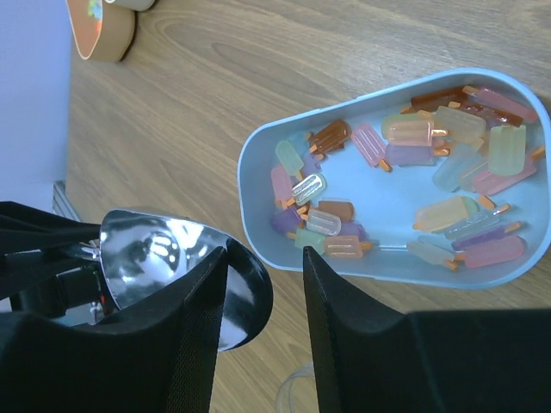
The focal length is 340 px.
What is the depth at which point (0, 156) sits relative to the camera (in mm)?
656

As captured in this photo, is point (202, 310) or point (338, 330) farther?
point (202, 310)

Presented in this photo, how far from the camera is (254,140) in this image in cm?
24.9

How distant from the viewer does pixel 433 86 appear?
0.171 m

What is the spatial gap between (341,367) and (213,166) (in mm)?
310

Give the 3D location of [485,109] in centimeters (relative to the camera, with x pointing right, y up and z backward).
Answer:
(10.6, 5.0, -17.0)

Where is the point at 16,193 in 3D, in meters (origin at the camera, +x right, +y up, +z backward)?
(-0.558, 0.032, -0.713)

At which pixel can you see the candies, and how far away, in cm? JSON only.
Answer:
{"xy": [408, 155], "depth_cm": 20.1}

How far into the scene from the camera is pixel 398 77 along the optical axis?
21.1cm

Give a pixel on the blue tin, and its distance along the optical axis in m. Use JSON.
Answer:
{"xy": [258, 146], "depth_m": 0.255}

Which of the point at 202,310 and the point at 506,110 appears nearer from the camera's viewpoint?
the point at 202,310

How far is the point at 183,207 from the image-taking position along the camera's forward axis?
39.7 centimetres

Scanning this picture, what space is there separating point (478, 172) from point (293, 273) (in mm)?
165

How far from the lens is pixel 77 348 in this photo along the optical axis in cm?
4.4

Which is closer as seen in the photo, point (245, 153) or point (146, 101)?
point (245, 153)

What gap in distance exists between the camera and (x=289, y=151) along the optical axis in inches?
10.29

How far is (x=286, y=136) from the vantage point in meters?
0.259

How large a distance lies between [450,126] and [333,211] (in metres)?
0.095

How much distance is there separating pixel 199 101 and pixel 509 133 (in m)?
0.282
